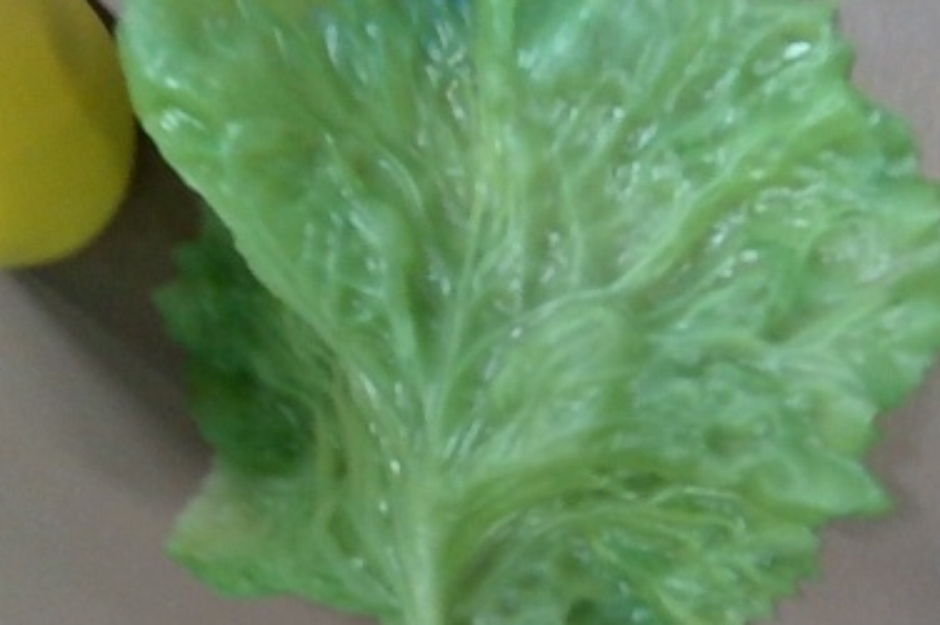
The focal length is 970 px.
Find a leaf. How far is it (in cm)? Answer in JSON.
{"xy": [541, 326], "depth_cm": 12.4}
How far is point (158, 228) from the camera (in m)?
0.16
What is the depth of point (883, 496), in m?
0.14
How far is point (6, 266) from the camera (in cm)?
15.3
